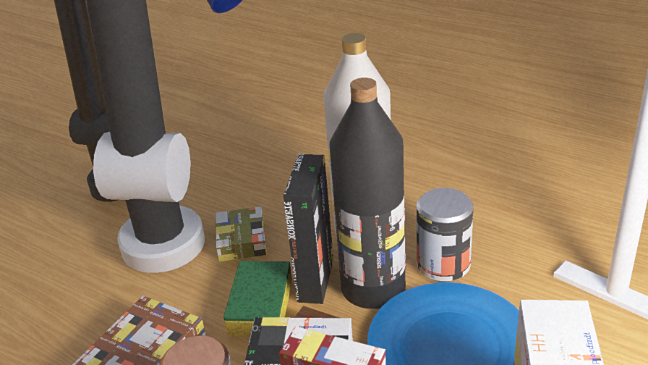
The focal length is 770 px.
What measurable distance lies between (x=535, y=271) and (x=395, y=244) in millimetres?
221

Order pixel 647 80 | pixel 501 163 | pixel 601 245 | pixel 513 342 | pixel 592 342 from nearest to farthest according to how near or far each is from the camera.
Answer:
pixel 592 342 → pixel 647 80 → pixel 513 342 → pixel 601 245 → pixel 501 163

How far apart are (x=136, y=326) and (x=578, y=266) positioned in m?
0.586

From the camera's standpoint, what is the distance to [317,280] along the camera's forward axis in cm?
100.0

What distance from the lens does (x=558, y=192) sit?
1.186 meters

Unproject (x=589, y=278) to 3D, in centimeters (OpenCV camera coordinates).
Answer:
(35.0, 12.6, 101.1)

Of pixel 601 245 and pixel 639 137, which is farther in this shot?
pixel 601 245

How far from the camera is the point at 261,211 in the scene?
1154mm

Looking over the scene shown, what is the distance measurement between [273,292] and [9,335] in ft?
1.172

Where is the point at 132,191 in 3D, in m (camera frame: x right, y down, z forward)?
(-0.258, 0.012, 1.034)

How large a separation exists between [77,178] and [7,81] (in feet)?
1.519

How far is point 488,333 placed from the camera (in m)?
0.956

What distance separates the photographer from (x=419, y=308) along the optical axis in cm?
99.4

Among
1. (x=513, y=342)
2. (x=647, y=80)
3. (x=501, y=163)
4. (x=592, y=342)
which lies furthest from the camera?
(x=501, y=163)

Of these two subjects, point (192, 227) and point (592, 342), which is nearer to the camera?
point (592, 342)

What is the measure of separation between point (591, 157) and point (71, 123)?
0.834 meters

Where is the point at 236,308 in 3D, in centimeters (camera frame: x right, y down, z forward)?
(-11.3, 16.1, 98.3)

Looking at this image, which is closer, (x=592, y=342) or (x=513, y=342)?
(x=592, y=342)

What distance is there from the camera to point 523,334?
0.753m

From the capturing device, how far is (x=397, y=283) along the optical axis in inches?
39.44

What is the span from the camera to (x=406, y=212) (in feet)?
3.847

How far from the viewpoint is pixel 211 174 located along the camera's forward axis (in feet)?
4.255

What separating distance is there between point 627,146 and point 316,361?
2.608 feet
